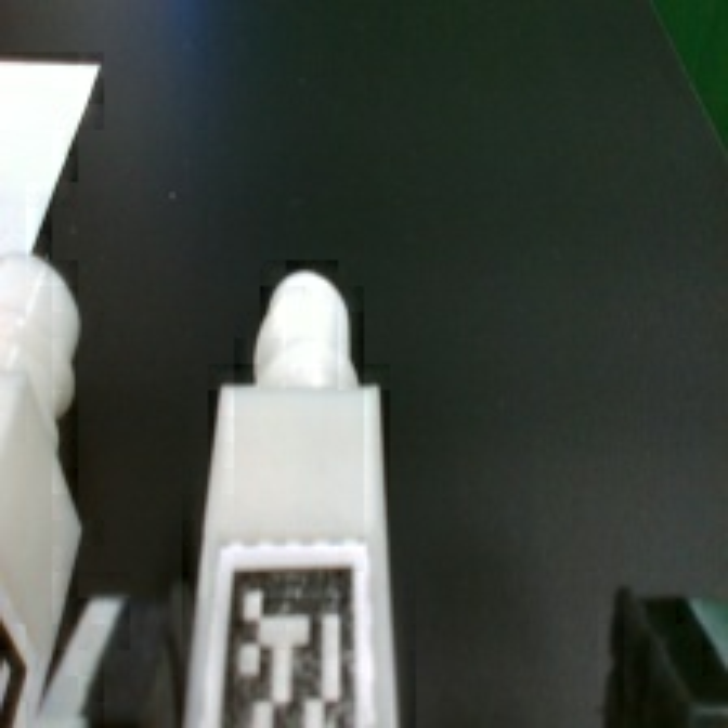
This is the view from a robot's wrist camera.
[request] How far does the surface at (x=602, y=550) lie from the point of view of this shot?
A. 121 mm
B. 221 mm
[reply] A
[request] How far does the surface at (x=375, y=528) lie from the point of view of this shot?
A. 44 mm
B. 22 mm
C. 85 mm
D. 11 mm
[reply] C
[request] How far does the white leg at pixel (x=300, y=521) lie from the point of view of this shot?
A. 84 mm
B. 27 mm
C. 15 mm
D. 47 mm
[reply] A
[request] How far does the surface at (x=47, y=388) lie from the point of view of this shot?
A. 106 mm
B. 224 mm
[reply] A
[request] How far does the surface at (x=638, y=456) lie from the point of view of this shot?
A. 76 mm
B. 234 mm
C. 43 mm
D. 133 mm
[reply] D
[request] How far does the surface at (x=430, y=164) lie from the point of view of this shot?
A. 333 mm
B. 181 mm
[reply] B
